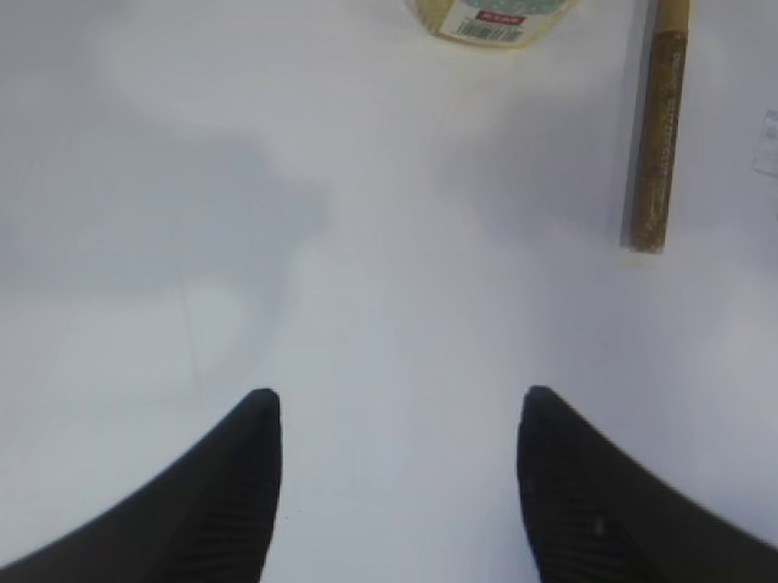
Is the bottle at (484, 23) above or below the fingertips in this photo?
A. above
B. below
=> A
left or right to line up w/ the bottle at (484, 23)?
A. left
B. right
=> B
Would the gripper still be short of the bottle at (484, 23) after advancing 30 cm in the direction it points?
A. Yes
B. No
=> B
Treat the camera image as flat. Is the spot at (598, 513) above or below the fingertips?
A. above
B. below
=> B
